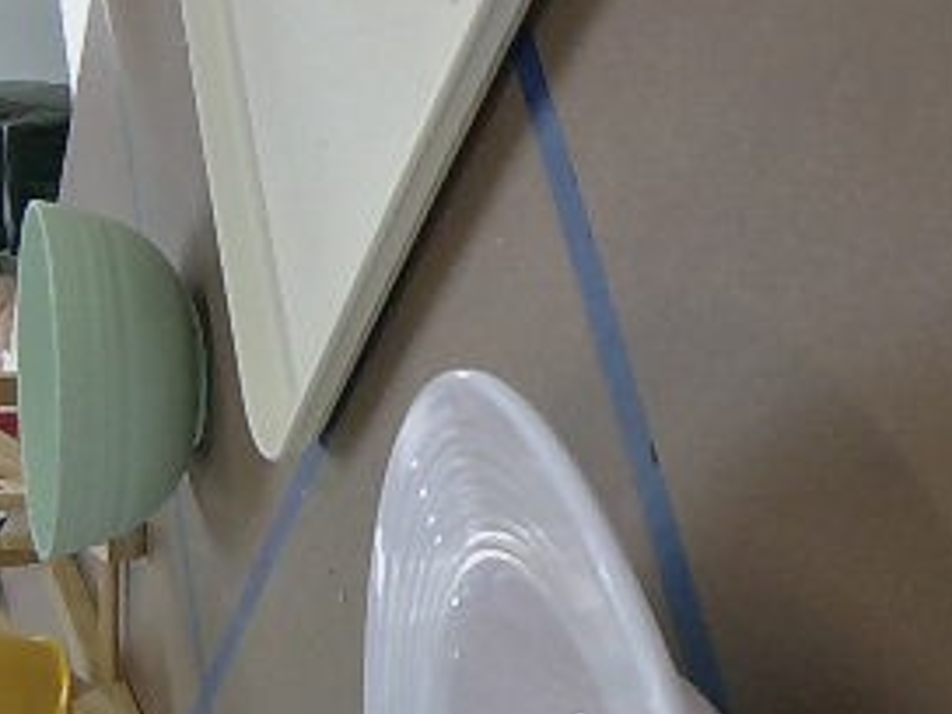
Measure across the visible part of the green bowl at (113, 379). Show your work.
Physical span ≈ 11.5 cm
Opposite edges: (112, 222), (112, 537)
Span in pixels = 537 − 222 = 315 px
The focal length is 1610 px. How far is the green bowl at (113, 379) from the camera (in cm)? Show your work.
Distance from the camera = focal length × physical span / span in pixels = 1610 × 11.5 / 315 = 58.8 cm
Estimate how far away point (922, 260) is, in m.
0.20
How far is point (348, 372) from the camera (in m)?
0.42
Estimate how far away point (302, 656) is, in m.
0.49
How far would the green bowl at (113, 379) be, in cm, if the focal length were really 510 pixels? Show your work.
Distance from the camera = focal length × physical span / span in pixels = 510 × 11.5 / 315 = 18.6 cm
